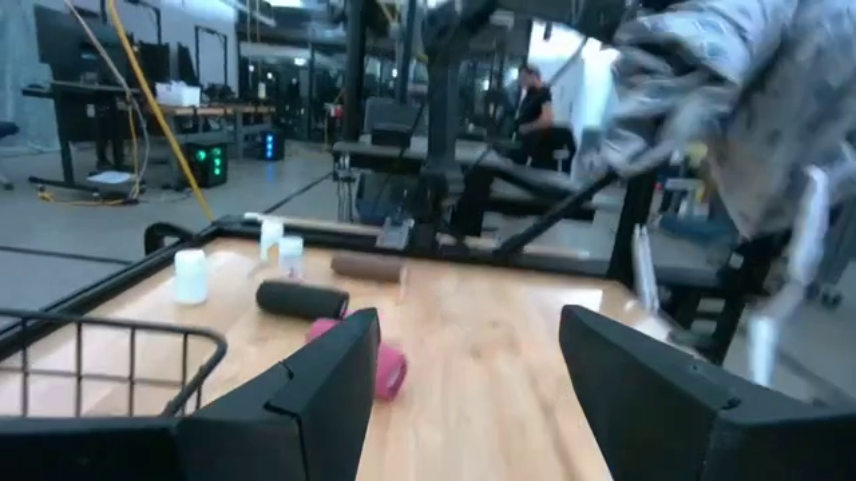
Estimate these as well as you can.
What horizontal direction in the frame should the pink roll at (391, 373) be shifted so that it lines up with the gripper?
right
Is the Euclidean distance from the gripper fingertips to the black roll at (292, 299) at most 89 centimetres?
Yes
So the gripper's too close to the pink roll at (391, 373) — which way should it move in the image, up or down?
up
